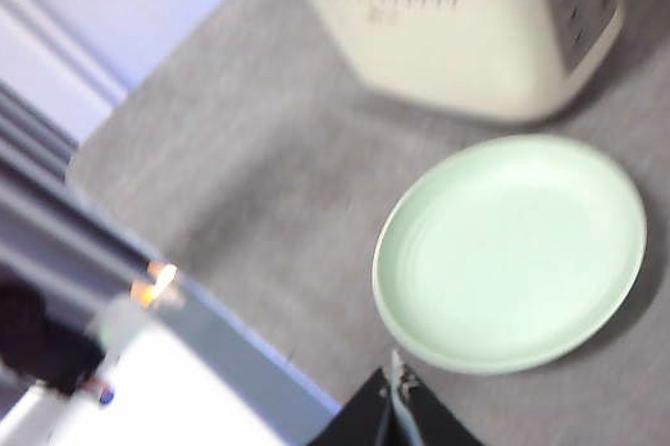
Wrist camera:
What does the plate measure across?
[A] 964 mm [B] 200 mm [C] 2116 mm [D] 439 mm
[B] 200 mm
